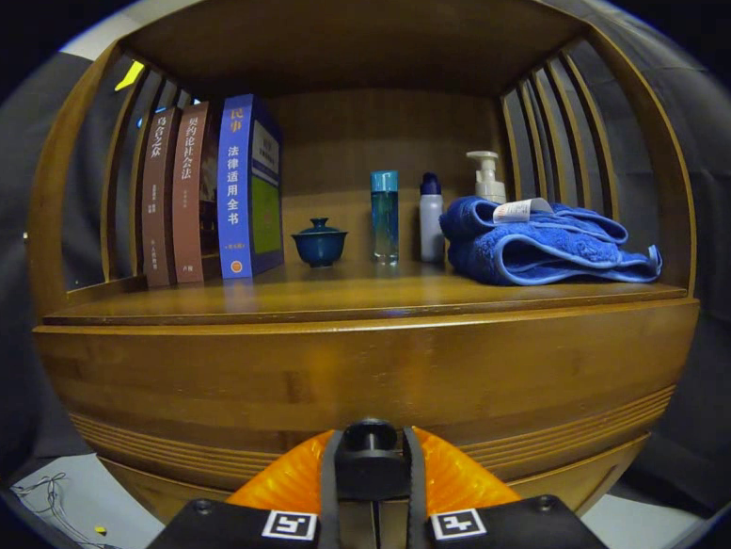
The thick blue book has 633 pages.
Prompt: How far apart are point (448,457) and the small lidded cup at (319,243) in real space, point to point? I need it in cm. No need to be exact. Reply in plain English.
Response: As the crow flies, point (448,457) to the small lidded cup at (319,243) is 33cm.

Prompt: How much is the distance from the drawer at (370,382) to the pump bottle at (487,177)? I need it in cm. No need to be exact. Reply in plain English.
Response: The straight-line distance between the drawer at (370,382) and the pump bottle at (487,177) is 39cm.

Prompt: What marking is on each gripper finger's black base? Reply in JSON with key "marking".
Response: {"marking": "black and white square tag"}

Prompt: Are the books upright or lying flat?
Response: The books are standing upright.

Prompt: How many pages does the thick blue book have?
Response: 633 pages

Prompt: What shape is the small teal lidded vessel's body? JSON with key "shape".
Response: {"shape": "rounded bowl"}

